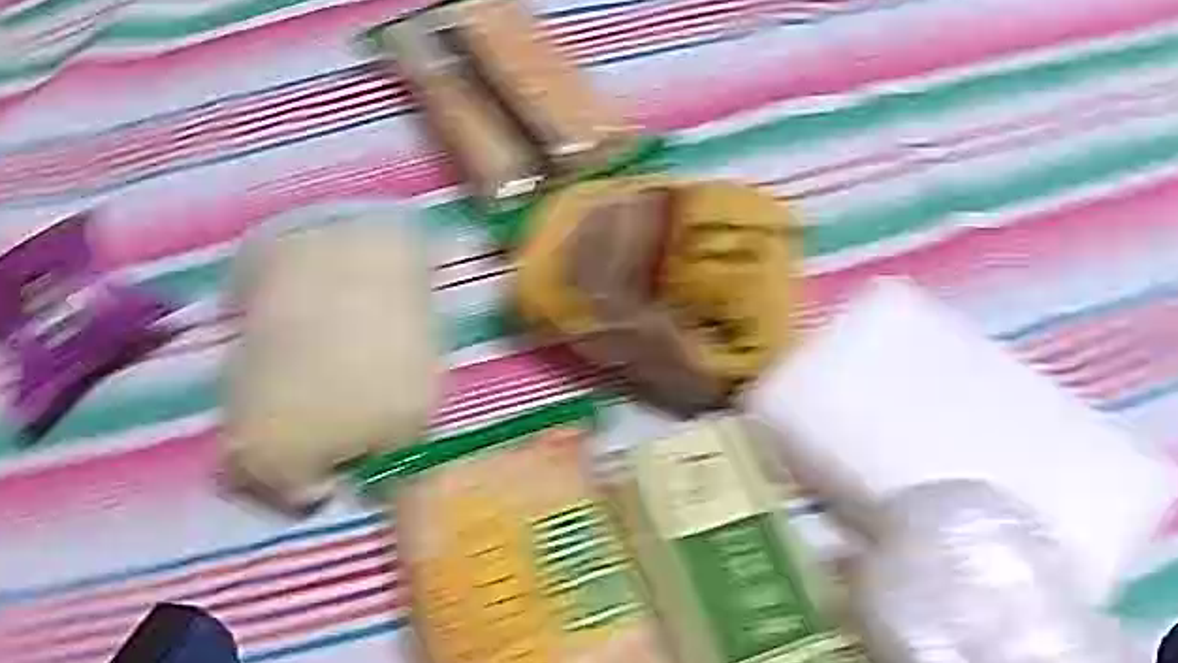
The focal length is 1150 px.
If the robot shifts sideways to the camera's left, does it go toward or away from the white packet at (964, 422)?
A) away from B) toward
A

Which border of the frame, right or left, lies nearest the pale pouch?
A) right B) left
B

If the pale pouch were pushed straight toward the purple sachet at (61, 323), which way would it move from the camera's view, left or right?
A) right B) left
B

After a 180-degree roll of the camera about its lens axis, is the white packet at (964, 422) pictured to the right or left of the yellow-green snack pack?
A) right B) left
B

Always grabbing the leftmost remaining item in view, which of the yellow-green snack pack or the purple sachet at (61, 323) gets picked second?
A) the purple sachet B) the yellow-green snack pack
B

